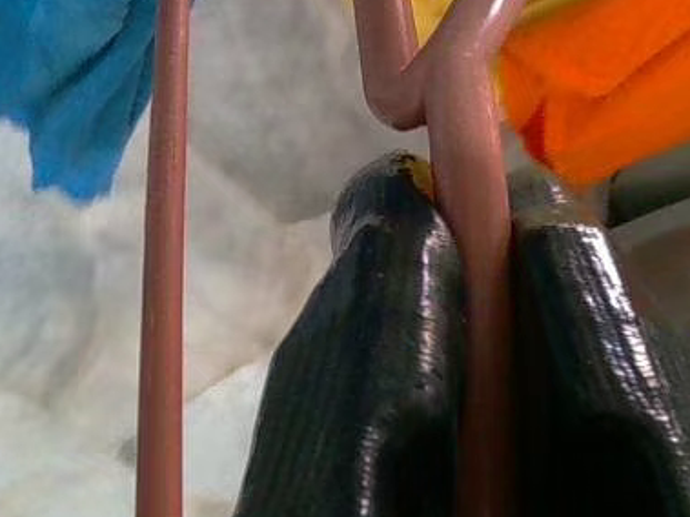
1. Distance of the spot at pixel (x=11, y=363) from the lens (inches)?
Approx. 28.4 inches.
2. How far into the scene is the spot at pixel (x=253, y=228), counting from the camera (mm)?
Approx. 868 millimeters.
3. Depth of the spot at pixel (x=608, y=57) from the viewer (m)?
Approx. 0.581 meters.
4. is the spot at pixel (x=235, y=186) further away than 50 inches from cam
No.
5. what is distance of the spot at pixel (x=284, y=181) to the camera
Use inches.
Approx. 35.5 inches.
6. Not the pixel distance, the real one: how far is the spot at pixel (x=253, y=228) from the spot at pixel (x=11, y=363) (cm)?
Approx. 28.4 centimeters.
